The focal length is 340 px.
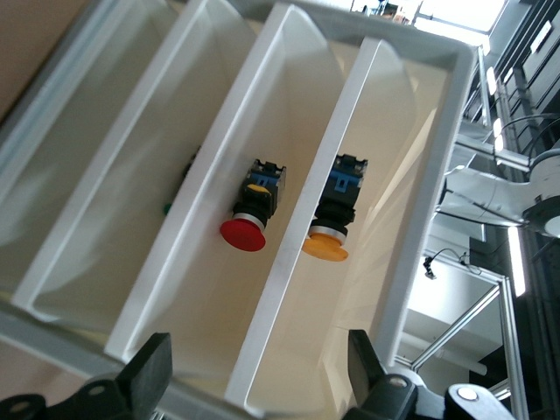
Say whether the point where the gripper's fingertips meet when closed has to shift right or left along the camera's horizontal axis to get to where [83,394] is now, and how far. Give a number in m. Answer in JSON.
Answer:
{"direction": "left", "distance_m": 0.052}

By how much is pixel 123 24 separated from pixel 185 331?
25.1 cm

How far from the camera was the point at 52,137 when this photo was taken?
0.249m

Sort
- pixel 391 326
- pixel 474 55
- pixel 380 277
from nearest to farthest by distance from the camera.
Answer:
pixel 391 326, pixel 380 277, pixel 474 55

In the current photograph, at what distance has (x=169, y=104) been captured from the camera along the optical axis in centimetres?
26.0

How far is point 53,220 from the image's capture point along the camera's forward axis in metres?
0.245

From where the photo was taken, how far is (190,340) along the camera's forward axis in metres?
0.262

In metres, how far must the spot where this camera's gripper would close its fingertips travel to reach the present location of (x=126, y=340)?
0.075

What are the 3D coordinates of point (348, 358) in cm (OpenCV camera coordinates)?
(2.9, 6.3, 14.7)

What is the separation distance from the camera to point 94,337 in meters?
0.197

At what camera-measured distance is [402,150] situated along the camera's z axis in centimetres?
29.3

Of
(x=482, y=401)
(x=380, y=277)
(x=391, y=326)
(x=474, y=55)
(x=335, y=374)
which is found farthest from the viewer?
(x=335, y=374)

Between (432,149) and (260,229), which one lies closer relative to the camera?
(432,149)

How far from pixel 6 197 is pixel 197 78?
0.542 ft

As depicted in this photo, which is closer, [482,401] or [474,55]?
[482,401]

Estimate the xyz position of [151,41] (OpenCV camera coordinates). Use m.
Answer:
(-0.113, -0.148, 0.290)

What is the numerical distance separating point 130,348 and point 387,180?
0.263 metres

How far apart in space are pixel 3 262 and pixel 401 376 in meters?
0.257

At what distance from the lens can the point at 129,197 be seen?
251mm

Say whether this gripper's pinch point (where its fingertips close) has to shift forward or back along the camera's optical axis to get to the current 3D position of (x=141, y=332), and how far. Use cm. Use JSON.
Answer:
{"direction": "forward", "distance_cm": 2.4}

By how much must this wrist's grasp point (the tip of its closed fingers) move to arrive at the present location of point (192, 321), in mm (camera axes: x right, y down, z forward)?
(-61, 23, 103)

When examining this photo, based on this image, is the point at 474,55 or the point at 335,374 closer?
the point at 474,55

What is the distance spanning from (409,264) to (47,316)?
0.212 meters

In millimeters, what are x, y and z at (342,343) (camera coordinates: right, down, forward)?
(45, 98, 257)

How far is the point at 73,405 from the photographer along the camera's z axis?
10.3 centimetres

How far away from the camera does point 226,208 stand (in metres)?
0.257

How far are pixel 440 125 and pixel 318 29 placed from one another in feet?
0.363
